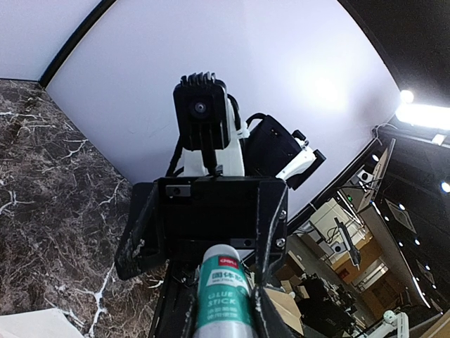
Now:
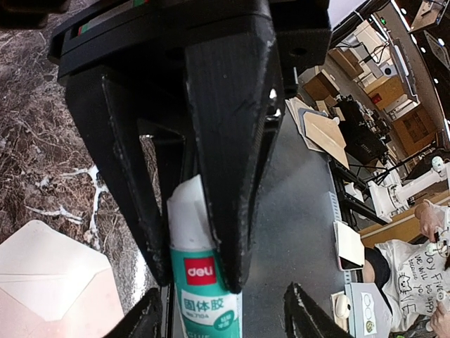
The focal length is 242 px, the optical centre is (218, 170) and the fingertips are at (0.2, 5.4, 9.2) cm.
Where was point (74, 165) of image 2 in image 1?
[85, 286]
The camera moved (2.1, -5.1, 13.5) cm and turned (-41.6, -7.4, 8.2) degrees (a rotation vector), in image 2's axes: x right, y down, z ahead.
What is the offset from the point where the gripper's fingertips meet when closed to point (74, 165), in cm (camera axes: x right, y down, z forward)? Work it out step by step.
Match in image 1: (85, 286)
Lens distortion: large, but it has little effect on this depth
Without the rotation = (85, 286) rotated by (41.6, 7.4, -8.2) degrees = (136, 113)
Disparity in x = 136 - 74 = 62 px
Pixels from centre = 136 - 218 = -82 px
Depth = (focal length · move right - pixels from centre · move ahead) / disparity = (242 · 2.1 - (-82) · 13.5) / 62 = (508.2 - (-1107)) / 62 = 1615.2 / 62 = 26.1 cm
Right of the camera ≈ -17.7 cm
Down from the camera ≈ -0.5 cm
Offset = (right, down, depth) - fingertips = (-17.7, -0.5, 26.1) - (0.2, 5.4, 9.2) = (-17.9, -5.9, 16.9) cm
Would closing now pinch that exact spot? no
